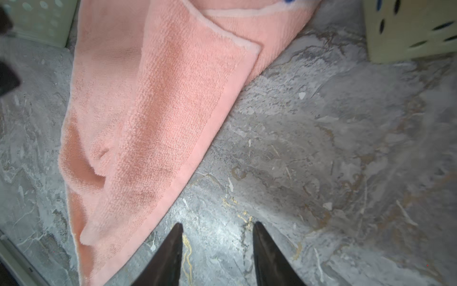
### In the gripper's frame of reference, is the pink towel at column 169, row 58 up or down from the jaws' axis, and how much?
Up: 8.4 cm.

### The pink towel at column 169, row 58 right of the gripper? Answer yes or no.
No.

